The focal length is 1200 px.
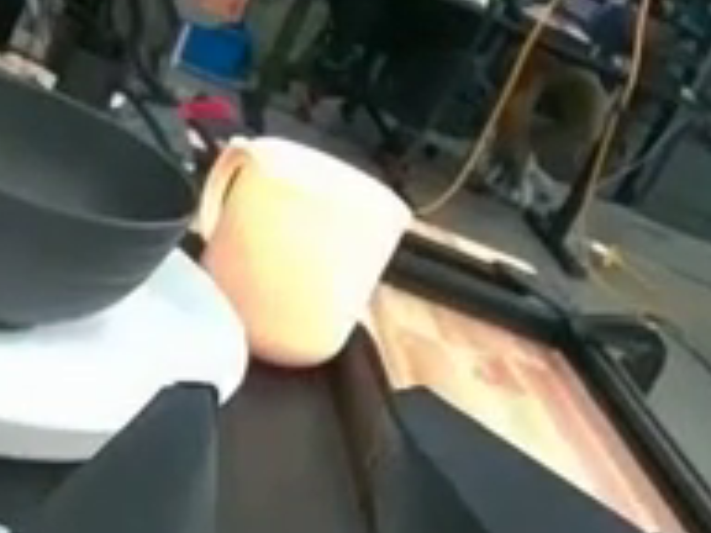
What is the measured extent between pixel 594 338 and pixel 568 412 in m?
0.10

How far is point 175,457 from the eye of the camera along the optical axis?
0.09 m

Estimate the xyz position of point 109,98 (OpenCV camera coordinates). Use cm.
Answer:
(-15.2, -10.4, 73.0)

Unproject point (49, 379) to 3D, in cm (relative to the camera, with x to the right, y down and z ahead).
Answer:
(-11.8, 4.4, 45.7)

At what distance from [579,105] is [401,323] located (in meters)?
3.40

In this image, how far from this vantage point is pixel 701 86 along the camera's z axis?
4.45 meters

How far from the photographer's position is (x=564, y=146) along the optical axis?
4070 millimetres

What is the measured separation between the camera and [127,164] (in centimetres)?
54.0

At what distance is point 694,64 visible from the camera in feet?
14.50

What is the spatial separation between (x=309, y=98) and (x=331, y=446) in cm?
346.9

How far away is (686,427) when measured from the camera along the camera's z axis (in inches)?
134.76

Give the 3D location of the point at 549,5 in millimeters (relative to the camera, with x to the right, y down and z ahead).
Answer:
(628, -864, 4084)

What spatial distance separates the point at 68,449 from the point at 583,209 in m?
3.90

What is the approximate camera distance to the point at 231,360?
509mm

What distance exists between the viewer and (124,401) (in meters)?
0.47

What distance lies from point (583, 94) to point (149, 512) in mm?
4044

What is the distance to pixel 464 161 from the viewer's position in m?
4.09
